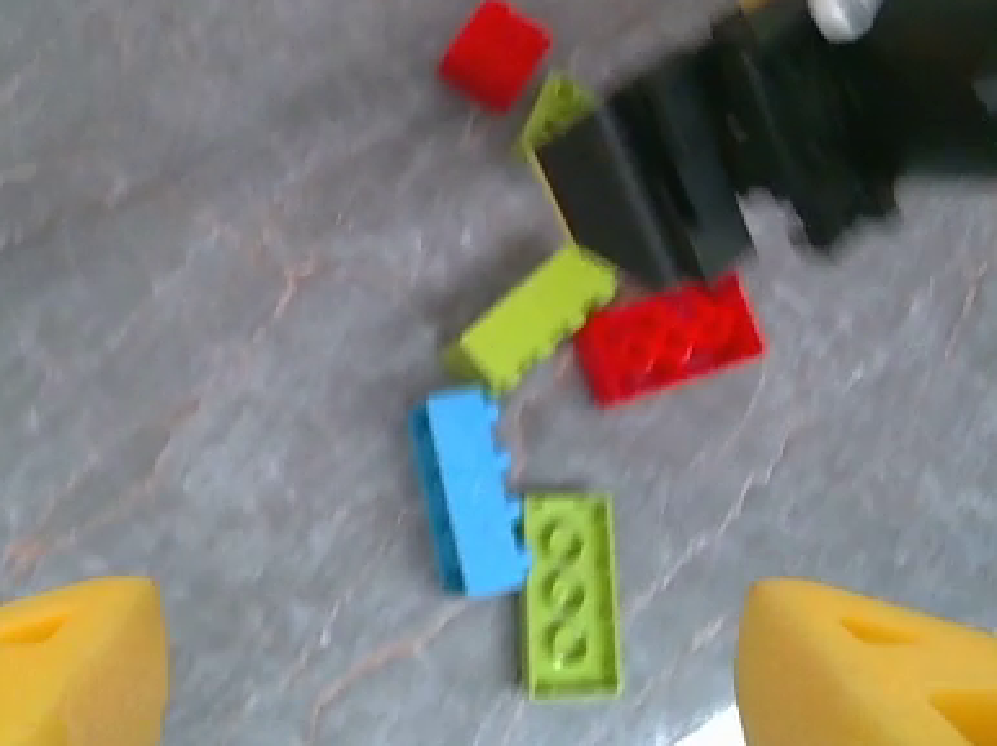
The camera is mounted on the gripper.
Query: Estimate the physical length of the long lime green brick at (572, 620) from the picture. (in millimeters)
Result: 65 mm
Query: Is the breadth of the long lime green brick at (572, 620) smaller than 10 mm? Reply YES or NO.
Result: NO
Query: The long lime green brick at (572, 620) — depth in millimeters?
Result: 341 mm
